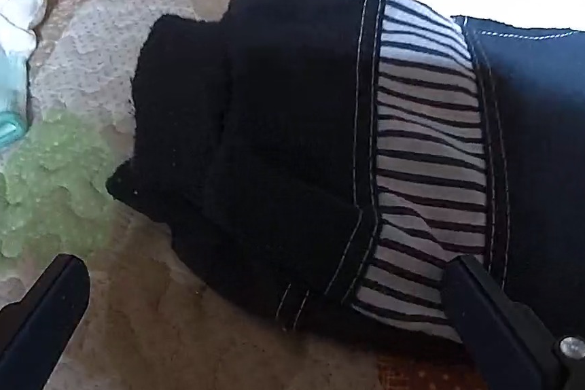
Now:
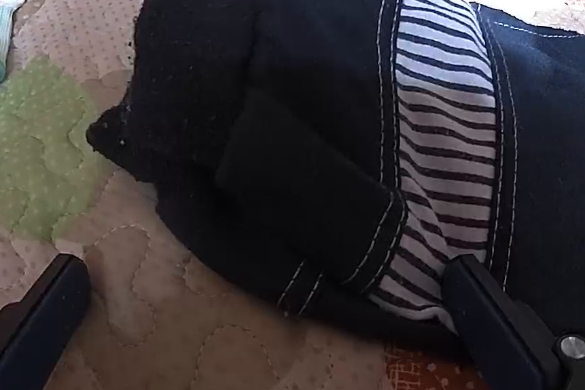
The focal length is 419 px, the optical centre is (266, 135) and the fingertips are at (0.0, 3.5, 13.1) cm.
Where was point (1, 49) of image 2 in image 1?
[19, 101]
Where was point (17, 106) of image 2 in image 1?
[42, 156]
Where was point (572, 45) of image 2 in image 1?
[564, 46]
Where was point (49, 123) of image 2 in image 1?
[73, 171]
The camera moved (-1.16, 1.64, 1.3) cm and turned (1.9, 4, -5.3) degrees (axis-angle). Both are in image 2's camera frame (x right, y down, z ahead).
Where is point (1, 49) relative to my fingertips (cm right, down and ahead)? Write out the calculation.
In image 1: (19, 101)
Lens distortion: too large to triangulate
Depth ≈ 16.5 cm
Right of the camera ≈ -12.5 cm
Down from the camera ≈ -4.0 cm
Offset = (right, down, depth) - fingertips = (-12.5, -4.0, 16.5) - (0.0, 3.5, 13.1) = (-12.5, -7.5, 3.4) cm
Between the fingers? no
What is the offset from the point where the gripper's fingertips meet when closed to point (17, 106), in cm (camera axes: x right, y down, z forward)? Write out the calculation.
In image 1: (42, 156)
Lens distortion: too large to triangulate
Depth ≈ 14.9 cm
Right of the camera ≈ -10.2 cm
Down from the camera ≈ -1.2 cm
Offset = (right, down, depth) - fingertips = (-10.2, -1.2, 14.9) - (0.0, 3.5, 13.1) = (-10.2, -4.7, 1.8) cm
Between the fingers? no
